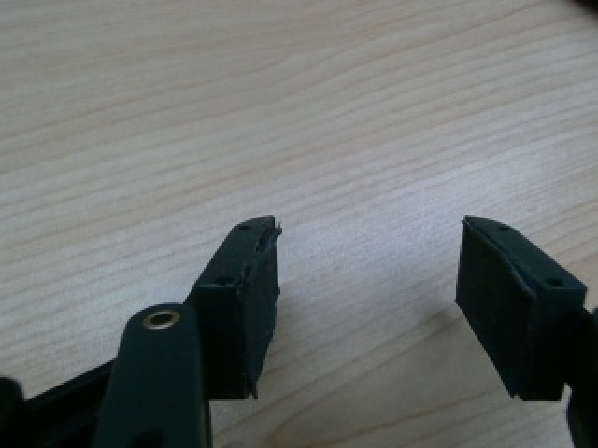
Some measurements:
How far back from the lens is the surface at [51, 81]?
16.2 cm

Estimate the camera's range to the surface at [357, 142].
14.2 cm

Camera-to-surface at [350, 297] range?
11.3 cm

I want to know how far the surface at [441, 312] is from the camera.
11.0 cm

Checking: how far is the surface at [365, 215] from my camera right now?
12.7 cm

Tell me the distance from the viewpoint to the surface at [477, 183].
13.2 cm

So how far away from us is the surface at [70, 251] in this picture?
12.4 cm

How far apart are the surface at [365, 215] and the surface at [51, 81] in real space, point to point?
13.2 cm

